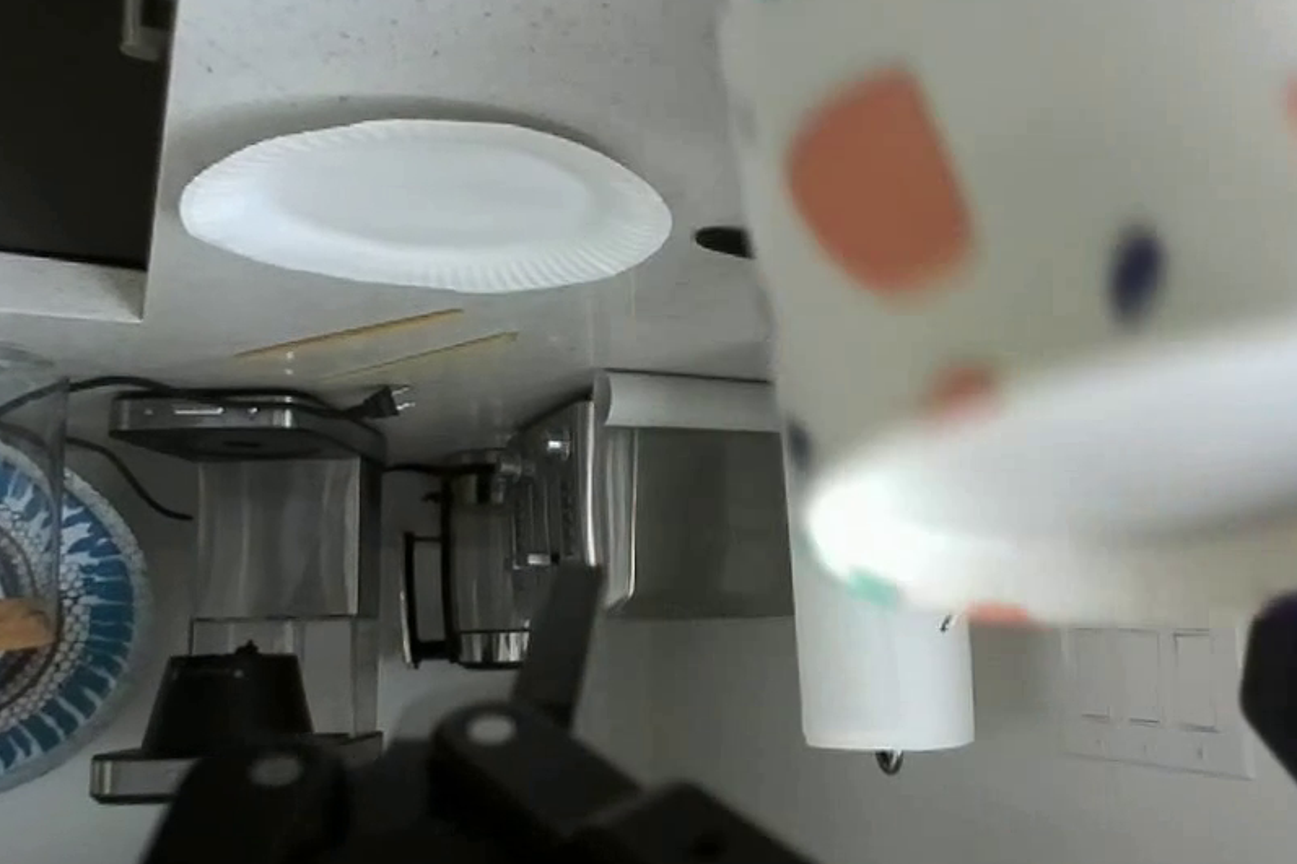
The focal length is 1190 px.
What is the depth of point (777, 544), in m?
1.067
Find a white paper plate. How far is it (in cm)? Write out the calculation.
Pixel: (430, 209)
Endpoints: (182, 190), (671, 219)
Size in pixels = sqrt((671 - 182)^2 + (219 - 190)^2) = 490 px
Actual size: about 21.8 cm
Depth = focal length * actual size / size in pixels = 1190 * 21.8 / 490 = 52.9 cm
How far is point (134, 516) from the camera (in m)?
1.251
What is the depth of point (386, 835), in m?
0.110
